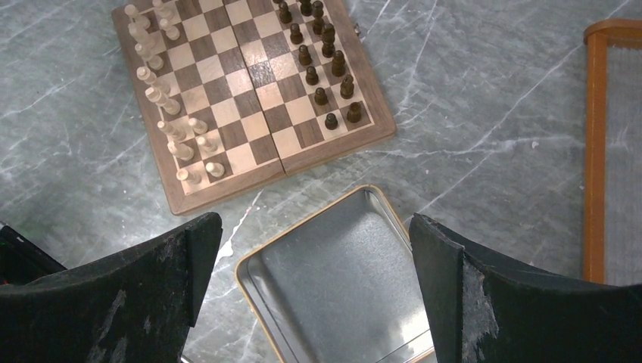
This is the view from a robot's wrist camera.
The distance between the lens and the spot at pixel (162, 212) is 41 centimetres.
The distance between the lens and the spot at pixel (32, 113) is 44 centimetres.
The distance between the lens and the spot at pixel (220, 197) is 39 centimetres.
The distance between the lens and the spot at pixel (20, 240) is 41 centimetres.
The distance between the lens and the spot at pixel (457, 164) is 41 centimetres.
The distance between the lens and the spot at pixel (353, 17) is 44 centimetres.
